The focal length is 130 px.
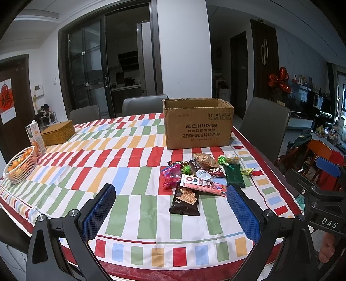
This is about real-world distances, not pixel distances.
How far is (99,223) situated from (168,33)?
5.635 feet

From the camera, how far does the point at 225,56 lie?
123.34 inches

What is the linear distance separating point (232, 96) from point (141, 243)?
12.612ft

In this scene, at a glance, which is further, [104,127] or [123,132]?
[104,127]

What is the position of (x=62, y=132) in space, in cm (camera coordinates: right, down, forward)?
(-64.0, -5.6, 58.6)

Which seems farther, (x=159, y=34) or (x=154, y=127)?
(x=159, y=34)

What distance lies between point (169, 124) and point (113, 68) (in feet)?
13.165

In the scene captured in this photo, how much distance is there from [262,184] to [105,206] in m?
0.366

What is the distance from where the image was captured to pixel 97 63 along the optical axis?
4.643 ft

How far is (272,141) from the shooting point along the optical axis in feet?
2.193

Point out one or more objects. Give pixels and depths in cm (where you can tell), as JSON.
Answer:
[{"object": "dark green pack", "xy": [233, 175], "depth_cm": 32.4}, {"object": "pink long pack", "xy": [202, 185], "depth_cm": 28.4}, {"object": "juice carton", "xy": [35, 138]}, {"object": "woven box", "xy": [57, 132], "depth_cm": 56.6}, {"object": "dark brown biscuit pack", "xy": [185, 200], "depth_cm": 26.4}, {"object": "open cardboard box", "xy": [197, 125], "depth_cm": 42.9}]

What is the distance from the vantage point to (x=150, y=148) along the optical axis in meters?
0.492

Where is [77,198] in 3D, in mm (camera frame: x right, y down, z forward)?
(-259, 156, 273)

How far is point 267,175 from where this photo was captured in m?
0.317

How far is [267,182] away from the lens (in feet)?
0.965

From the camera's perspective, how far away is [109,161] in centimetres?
43.0

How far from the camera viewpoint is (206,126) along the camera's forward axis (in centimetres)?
43.2

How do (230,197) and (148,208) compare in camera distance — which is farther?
(148,208)
